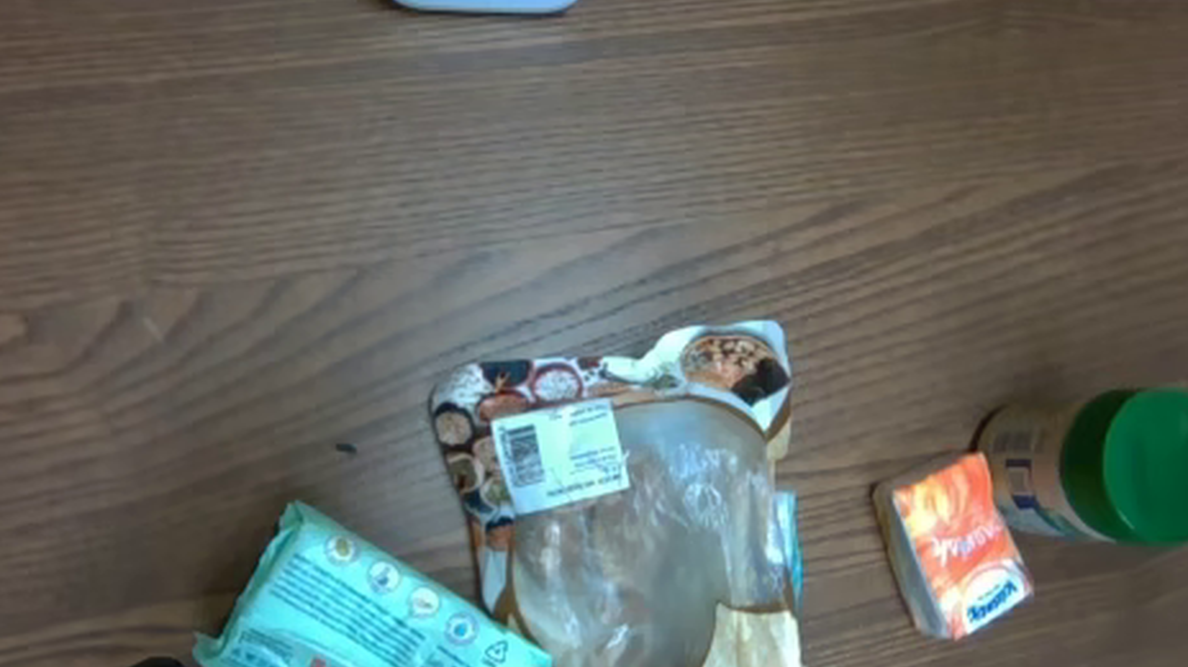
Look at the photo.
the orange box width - 6 cm
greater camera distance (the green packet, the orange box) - the orange box
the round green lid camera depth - 34 cm
